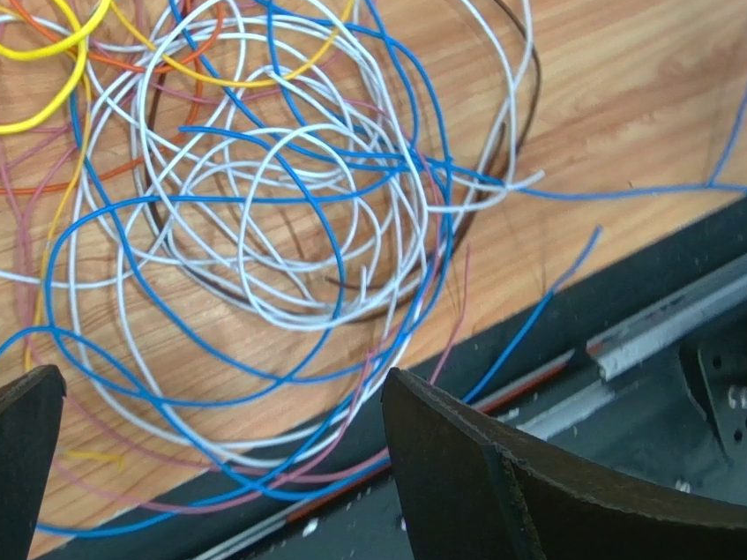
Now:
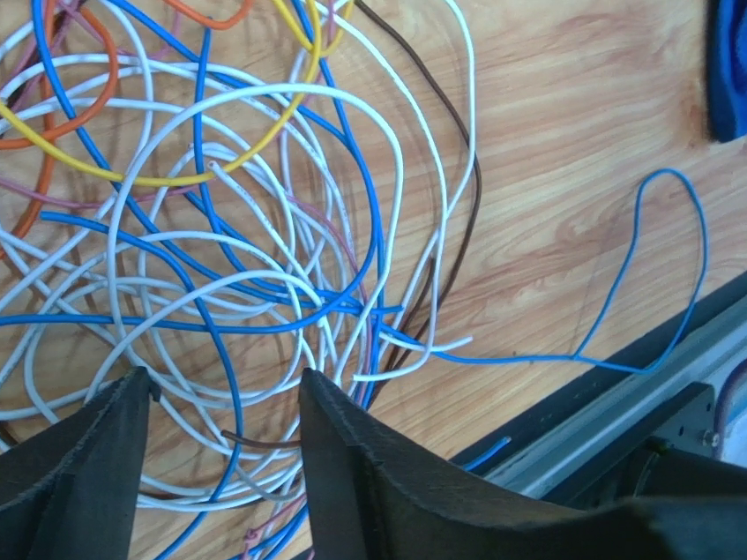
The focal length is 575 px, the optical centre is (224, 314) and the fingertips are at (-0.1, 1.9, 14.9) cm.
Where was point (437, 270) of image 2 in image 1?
[513, 120]
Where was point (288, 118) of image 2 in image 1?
[337, 33]
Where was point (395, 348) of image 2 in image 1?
[476, 188]
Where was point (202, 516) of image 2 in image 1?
[328, 332]
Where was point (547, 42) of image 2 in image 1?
out of view
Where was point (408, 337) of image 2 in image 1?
[491, 178]
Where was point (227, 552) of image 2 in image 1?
[353, 361]
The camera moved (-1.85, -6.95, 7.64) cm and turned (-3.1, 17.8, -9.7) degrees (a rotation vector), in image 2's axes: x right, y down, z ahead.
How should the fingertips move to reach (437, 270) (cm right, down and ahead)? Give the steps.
In image 1: (513, 120)
Lens distortion: small
Without the rotation = (513, 120) rotated by (3.1, -17.8, 9.7) degrees = (345, 140)
Disparity in y = 140 - 270 = -130 px
Pixels from centre = 140 - 314 = -174 px
Depth = (focal length * move down - pixels from centre * move ahead) / disparity = (575 * (-6.95) - (-174) * 7.64) / (-130) = (-3996.25 - (-1329.36)) / (-130) = -2666.89 / (-130) = 20.5 cm
Right of the camera = (x - centre x) * depth / focal length = (437 - 224) * 20.5 / 575 = 7.6 cm
Down from the camera = (y - centre y) * depth / focal length = (270 - 314) * 20.5 / 575 = -1.6 cm
Offset = (right, down, depth) - fingertips = (7.6, -1.6, 20.5) - (-0.1, 1.9, 14.9) = (7.7, -3.5, 5.6) cm
Would the fingertips close on that exact spot? no
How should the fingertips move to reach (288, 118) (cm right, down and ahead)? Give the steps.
In image 1: (337, 33)
Lens distortion: small
Without the rotation = (337, 33) rotated by (3.1, -17.8, 9.7) degrees = (207, 9)
Disparity in y = 9 - 118 = -109 px
Pixels from centre = 9 - 314 = -305 px
Depth = (focal length * move down - pixels from centre * move ahead) / disparity = (575 * (-6.95) - (-305) * 7.64) / (-109) = (-3996.25 - (-2330.2)) / (-109) = -1666.05 / (-109) = 15.3 cm
Right of the camera = (x - centre x) * depth / focal length = (288 - 224) * 15.3 / 575 = 1.7 cm
Down from the camera = (y - centre y) * depth / focal length = (118 - 314) * 15.3 / 575 = -5.2 cm
Offset = (right, down, depth) - fingertips = (1.7, -5.2, 15.3) - (-0.1, 1.9, 14.9) = (1.8, -7.1, 0.4) cm
Would the fingertips close on that exact spot? no
